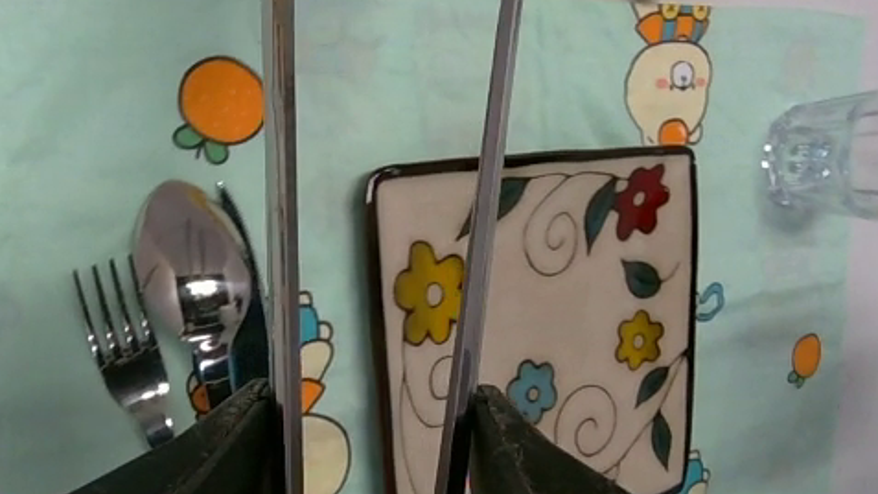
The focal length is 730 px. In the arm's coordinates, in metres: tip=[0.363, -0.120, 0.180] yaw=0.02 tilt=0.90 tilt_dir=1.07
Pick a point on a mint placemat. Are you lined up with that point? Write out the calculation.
Mint placemat: pixel (46, 98)
Going straight down, the gripper lands at: (174, 313)
Offset right in the image ≈ -0.040 m
Offset up in the image ≈ 0.079 m
Image right, in the arm's axes = (cos(yaw), sin(yaw)) = (cos(0.02), sin(0.02)) = (1.000, 0.020)
Image up, in the arm's axes = (-sin(yaw), cos(yaw)) = (-0.020, 1.000)
Move = offset right × image right + offset up × image up = -0.040 × (1.000, 0.020) + 0.079 × (-0.020, 1.000) = (-0.042, 0.078) m
New position = tip + move = (0.363, -0.120) + (-0.042, 0.078) = (0.321, -0.042) m
Length of the move = √((-0.042)² + 0.078²) = 0.089 m
Lined up (within 0.02 m)? 0.089 ≥ 0.02, so no
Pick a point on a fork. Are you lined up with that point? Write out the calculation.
Fork: pixel (127, 356)
Going straight down, the gripper lands at: (174, 313)
Offset right in the image ≈ -0.017 m
Offset up in the image ≈ -0.017 m
Image right, in the arm's axes = (cos(yaw), sin(yaw)) = (cos(0.02), sin(0.02)) = (1.000, 0.020)
Image up, in the arm's axes = (-sin(yaw), cos(yaw)) = (-0.020, 1.000)
Move = offset right × image right + offset up × image up = -0.017 × (1.000, 0.020) + (-0.017) × (-0.020, 1.000) = (-0.017, -0.017) m
New position = tip + move = (0.363, -0.120) + (-0.017, -0.017) = (0.346, -0.137) m
Length of the move = √((-0.017)² + (-0.017)²) = 0.024 m
Lined up (within 0.02 m)? 0.024 ≥ 0.02, so no
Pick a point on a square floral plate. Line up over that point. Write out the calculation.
Square floral plate: pixel (589, 306)
Going straight down, the gripper lands at: (174, 313)
Offset right in the image ≈ 0.222 m
Offset up in the image ≈ -0.010 m
Image right, in the arm's axes = (cos(yaw), sin(yaw)) = (cos(0.02), sin(0.02)) = (1.000, 0.020)
Image up, in the arm's axes = (-sin(yaw), cos(yaw)) = (-0.020, 1.000)
Move = offset right × image right + offset up × image up = 0.222 × (1.000, 0.020) + (-0.010) × (-0.020, 1.000) = (0.222, -0.006) m
New position = tip + move = (0.363, -0.120) + (0.222, -0.006) = (0.585, -0.126) m
Length of the move = √(0.222² + (-0.006)²) = 0.222 m
Already lined up (within 0.02 m)? 0.222 ≥ 0.02, so no
